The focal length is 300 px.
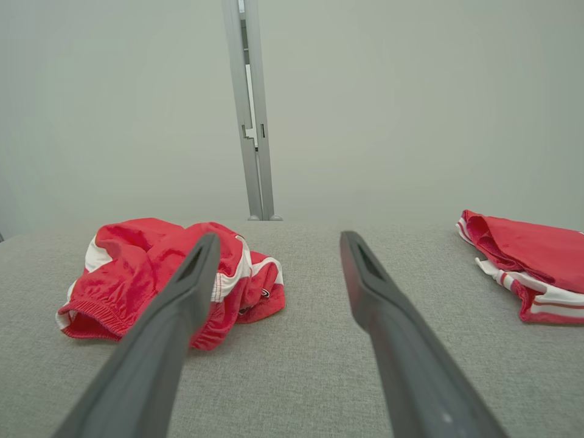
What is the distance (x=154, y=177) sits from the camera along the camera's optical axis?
885 millimetres

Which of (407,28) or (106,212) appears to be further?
(106,212)

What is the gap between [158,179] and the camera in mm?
887

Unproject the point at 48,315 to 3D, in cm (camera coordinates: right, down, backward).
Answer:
(-28.3, 11.3, -32.3)

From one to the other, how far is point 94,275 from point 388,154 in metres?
0.703

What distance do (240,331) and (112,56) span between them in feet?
2.724

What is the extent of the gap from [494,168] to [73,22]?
1144 millimetres

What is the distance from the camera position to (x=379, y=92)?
2.405 ft

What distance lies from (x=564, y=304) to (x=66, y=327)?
0.465 meters

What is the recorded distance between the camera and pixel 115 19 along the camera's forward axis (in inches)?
28.12

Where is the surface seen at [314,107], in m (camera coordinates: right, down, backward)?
(0.055, -0.280, -0.762)

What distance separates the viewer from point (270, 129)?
31.32 inches

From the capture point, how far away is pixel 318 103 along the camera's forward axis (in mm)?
756

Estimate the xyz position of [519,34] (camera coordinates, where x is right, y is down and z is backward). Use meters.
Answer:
(0.486, -0.394, -0.657)

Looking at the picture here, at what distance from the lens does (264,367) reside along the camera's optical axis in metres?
0.256

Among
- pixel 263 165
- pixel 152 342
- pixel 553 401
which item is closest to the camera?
pixel 152 342

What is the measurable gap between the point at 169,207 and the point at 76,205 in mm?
344

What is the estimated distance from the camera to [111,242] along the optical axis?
0.368m

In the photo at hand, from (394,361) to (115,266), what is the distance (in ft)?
1.140

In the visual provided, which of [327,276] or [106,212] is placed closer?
[327,276]

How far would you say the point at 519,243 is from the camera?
364 millimetres

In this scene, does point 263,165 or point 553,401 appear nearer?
point 553,401

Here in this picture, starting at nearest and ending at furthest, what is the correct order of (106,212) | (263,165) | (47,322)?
(47,322) → (263,165) → (106,212)
